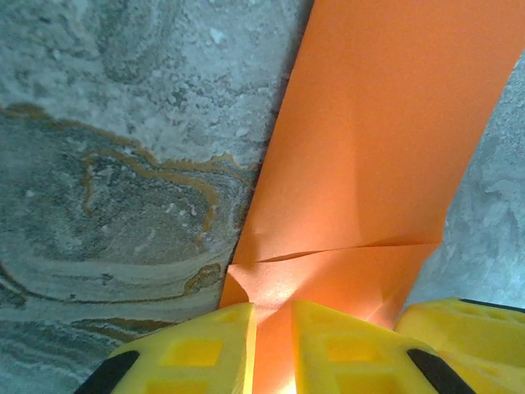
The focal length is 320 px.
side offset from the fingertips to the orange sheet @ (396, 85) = Right: 3.4 cm
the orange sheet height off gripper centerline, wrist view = Up: 6.1 cm
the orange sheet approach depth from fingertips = 2.5 cm
